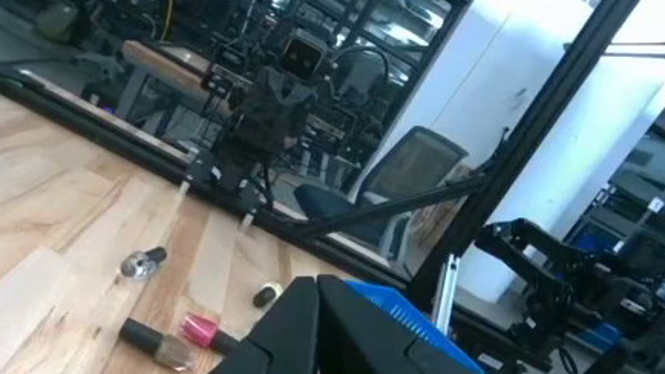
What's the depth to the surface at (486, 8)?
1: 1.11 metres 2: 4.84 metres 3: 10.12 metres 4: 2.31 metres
2
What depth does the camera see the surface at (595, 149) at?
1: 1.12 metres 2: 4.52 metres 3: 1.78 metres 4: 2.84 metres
2
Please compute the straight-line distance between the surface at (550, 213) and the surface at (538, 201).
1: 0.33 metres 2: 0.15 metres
2
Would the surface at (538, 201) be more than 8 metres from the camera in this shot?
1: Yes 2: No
2
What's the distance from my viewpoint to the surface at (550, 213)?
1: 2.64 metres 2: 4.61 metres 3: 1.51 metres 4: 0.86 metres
2
